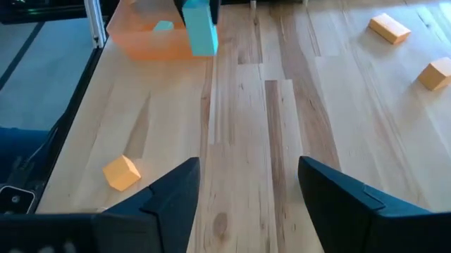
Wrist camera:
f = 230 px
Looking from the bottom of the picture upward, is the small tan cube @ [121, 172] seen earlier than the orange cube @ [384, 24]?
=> yes
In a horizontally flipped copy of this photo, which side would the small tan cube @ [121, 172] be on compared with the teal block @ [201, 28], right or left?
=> right
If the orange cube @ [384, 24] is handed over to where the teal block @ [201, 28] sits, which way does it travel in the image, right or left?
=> left
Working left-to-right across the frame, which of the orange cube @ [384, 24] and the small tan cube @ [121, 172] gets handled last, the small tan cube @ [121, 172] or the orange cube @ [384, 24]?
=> the orange cube
